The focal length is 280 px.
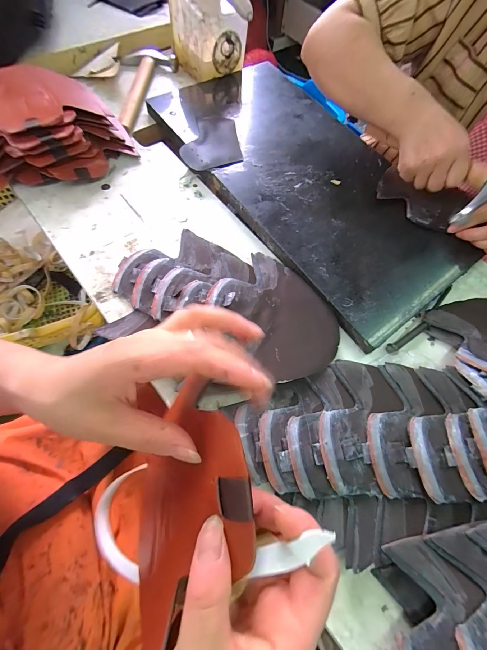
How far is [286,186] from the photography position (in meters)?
0.465

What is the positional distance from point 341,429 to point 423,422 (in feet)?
0.320

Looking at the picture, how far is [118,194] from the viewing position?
0.454 m

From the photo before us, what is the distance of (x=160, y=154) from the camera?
49.7 centimetres

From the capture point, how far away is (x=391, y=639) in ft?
0.905

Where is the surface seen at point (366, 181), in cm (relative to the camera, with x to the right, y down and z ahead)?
(21.9, -25.7, 48.7)

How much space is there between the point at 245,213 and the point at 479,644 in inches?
21.06

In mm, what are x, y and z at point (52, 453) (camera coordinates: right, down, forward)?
(-264, 176, 389)

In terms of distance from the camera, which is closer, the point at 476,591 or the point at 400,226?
the point at 476,591

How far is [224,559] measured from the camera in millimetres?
139

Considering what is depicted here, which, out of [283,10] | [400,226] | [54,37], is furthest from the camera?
[283,10]

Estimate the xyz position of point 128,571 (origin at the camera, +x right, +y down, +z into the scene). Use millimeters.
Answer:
(-92, 197, 227)

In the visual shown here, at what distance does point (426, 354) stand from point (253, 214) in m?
0.327

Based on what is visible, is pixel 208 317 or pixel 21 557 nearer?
pixel 208 317

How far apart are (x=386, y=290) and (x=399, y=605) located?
36.0 cm

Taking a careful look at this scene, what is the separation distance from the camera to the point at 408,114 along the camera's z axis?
1.259 feet

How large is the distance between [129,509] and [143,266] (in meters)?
0.337

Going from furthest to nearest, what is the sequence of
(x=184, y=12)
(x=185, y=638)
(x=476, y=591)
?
(x=184, y=12), (x=476, y=591), (x=185, y=638)

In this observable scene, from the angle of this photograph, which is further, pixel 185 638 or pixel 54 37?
pixel 54 37

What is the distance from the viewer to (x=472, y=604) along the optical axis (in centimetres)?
25.7

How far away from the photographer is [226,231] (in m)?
0.444

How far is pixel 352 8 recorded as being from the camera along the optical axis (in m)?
0.401

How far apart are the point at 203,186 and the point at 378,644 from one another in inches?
24.39
